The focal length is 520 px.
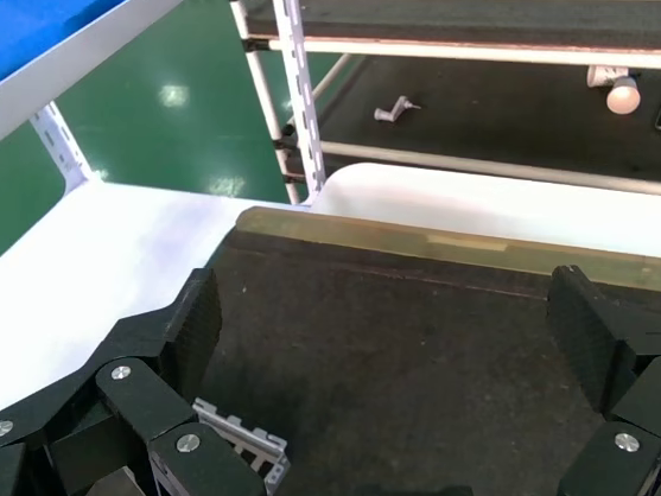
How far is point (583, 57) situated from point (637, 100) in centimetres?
60.8

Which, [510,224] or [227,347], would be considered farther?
[510,224]

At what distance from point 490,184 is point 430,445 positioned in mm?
383

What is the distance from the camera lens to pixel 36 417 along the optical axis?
96 millimetres

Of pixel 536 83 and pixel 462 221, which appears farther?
pixel 536 83

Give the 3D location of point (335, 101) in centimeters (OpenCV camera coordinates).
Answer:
(1.6, -43.0, 152.8)

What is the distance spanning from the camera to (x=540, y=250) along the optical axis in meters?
0.49

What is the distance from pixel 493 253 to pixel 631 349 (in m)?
0.40

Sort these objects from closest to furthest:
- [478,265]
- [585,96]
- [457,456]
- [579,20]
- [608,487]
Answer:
1. [608,487]
2. [457,456]
3. [478,265]
4. [579,20]
5. [585,96]

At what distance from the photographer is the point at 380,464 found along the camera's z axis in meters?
0.37

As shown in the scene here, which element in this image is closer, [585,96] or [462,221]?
[462,221]

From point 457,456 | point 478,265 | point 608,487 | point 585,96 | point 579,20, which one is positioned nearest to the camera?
point 608,487

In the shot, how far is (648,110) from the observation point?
139.0cm

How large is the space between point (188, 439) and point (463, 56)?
104.8 centimetres

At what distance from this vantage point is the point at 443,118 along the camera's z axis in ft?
4.70

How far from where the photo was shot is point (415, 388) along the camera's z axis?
0.41 m

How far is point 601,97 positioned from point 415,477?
1.42m

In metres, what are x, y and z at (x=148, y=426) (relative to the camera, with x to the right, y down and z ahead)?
(-0.032, 0.031, 0.091)

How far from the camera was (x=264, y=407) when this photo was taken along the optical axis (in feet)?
1.34

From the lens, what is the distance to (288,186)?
1.48 meters

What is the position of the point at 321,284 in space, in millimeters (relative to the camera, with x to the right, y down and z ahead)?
(-8, 35, 492)

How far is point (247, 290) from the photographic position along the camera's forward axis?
49.5cm

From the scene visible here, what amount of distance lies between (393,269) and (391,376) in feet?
0.38
